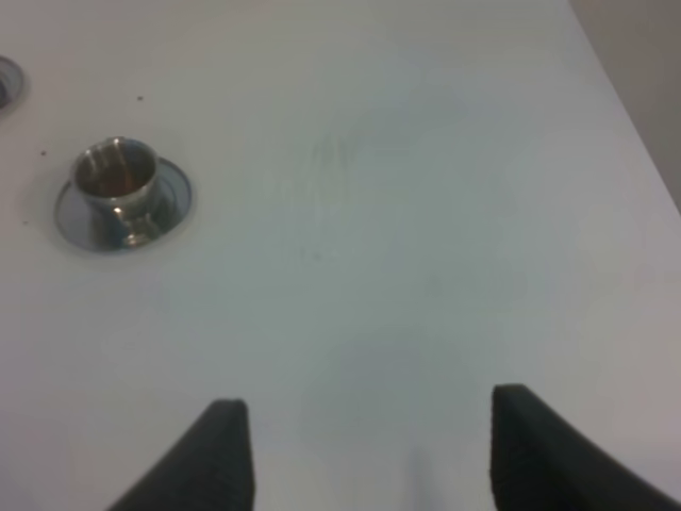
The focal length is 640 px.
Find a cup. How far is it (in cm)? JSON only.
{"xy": [114, 175], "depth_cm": 44.5}
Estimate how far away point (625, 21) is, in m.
0.630
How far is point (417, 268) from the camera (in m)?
0.449
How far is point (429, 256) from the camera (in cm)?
45.6
